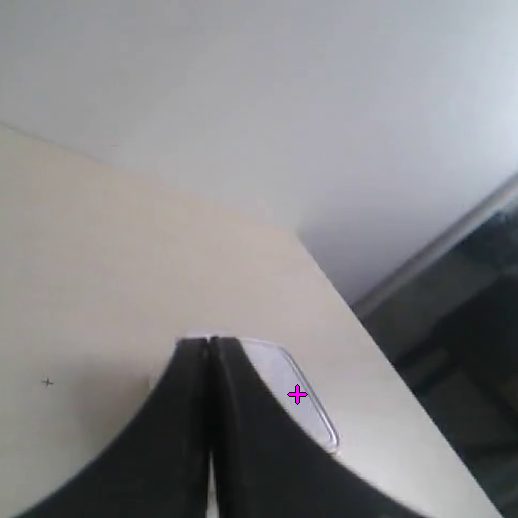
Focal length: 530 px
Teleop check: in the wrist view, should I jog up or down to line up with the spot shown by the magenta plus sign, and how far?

Down: 10.0 in.

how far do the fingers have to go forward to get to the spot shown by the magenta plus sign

Around 12.9 in.

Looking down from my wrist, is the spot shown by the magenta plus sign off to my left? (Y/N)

N.

